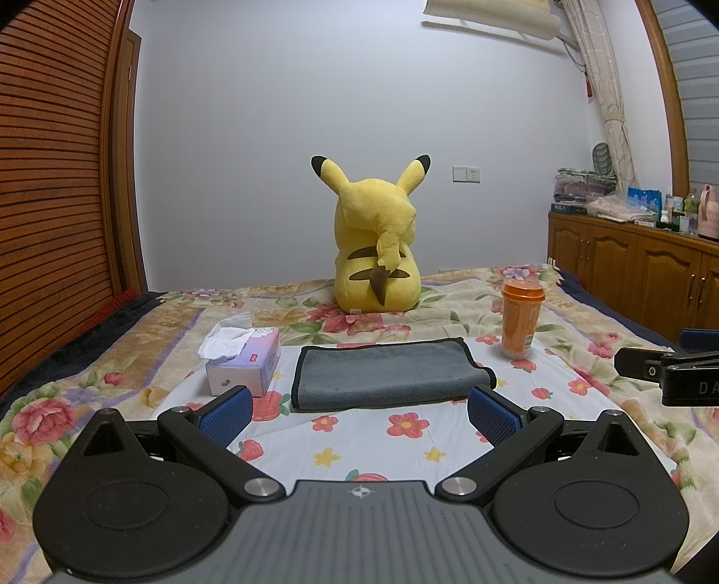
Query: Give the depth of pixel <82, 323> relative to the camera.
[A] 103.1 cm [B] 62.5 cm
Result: B
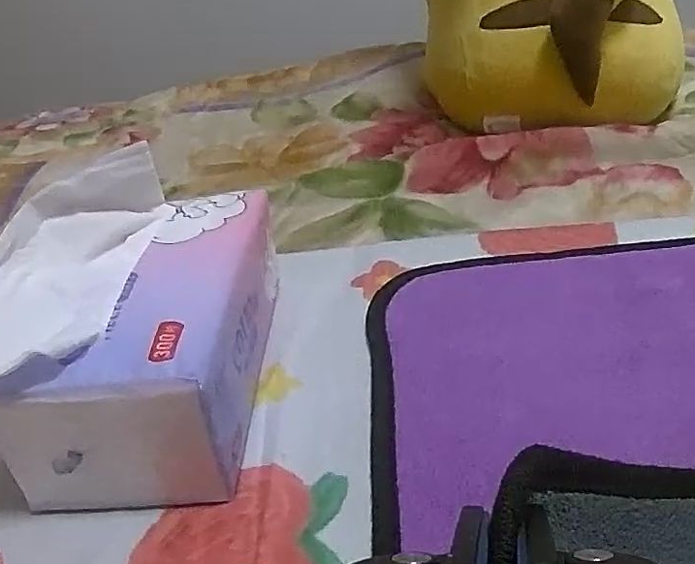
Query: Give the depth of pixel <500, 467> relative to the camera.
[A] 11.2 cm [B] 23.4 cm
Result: B
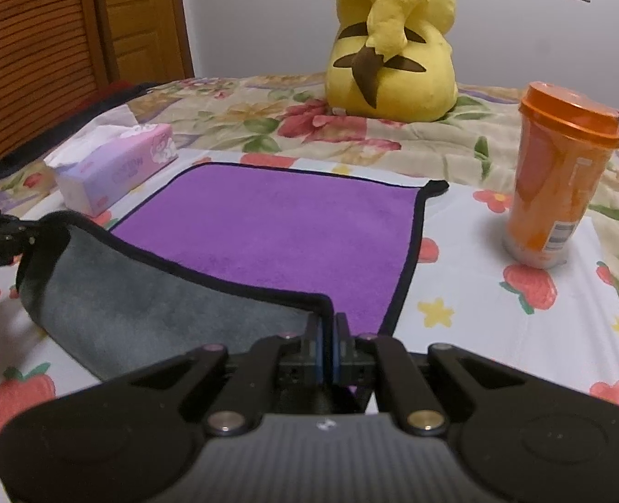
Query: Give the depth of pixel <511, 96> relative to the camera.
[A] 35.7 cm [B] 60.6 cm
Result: B
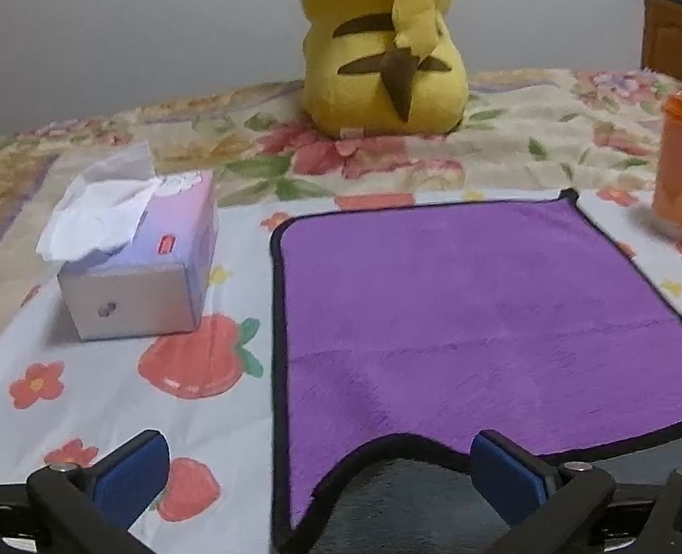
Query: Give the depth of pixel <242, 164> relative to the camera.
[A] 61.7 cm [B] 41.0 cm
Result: A
